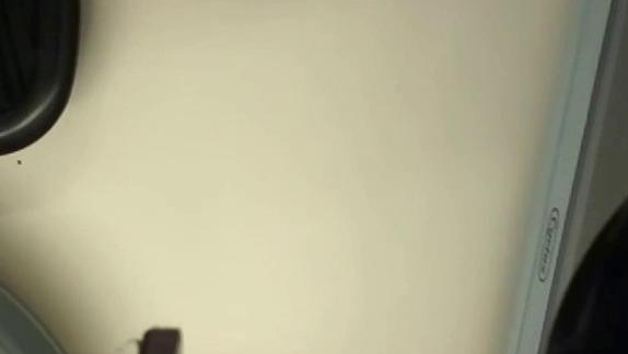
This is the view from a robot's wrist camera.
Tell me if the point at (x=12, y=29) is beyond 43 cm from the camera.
No
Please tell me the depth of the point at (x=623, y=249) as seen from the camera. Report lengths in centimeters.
Approximately 15.5 cm
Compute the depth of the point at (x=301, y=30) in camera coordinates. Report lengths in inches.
Approximately 12.8 in
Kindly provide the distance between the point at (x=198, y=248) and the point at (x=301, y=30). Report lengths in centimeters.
Approximately 9.8 cm
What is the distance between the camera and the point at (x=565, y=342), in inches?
Approximately 6.3 in
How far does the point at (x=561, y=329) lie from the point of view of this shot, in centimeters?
Approximately 16.1 cm
